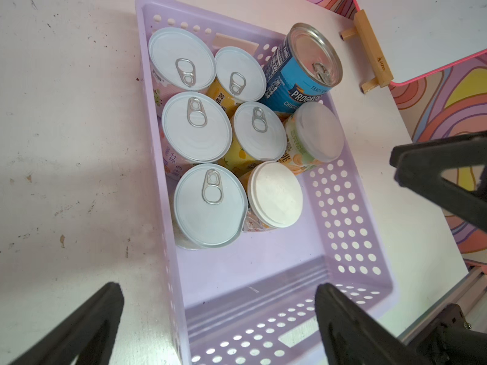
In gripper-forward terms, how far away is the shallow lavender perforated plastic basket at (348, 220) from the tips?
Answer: 16.0 cm
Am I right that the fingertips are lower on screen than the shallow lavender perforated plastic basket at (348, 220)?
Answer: yes
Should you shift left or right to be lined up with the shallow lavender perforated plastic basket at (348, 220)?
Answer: right
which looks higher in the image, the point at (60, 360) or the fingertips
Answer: the fingertips
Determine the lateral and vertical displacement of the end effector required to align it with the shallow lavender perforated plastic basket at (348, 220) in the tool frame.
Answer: right 17.8 cm and down 8.4 cm
